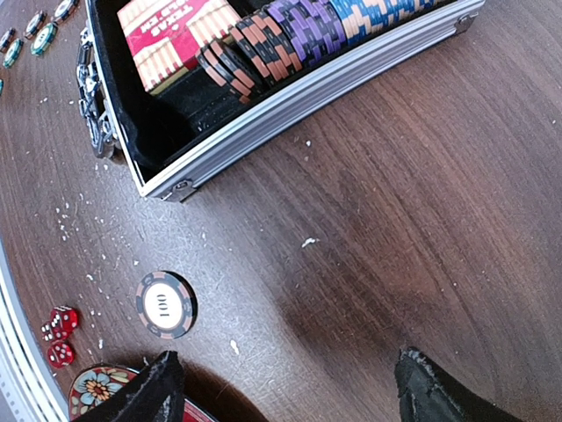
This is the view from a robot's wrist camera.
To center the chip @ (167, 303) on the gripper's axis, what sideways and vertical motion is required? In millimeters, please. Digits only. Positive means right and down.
-68, 23
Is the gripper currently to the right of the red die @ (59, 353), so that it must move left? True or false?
true
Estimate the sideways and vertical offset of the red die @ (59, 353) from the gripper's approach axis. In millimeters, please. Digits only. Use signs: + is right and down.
-170, 75
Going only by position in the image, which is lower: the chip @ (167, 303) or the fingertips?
the fingertips
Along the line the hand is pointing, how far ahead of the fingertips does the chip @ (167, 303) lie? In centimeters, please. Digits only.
5.6
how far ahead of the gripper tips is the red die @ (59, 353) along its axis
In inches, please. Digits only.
1.5
